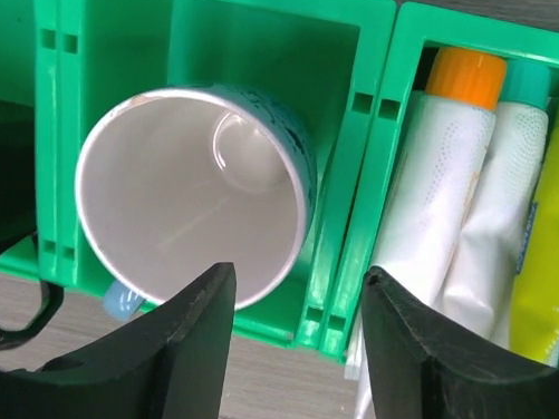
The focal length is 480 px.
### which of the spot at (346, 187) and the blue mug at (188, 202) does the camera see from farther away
the blue mug at (188, 202)

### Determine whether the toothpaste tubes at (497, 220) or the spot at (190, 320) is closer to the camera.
the spot at (190, 320)

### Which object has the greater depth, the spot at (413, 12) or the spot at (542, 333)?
the spot at (542, 333)

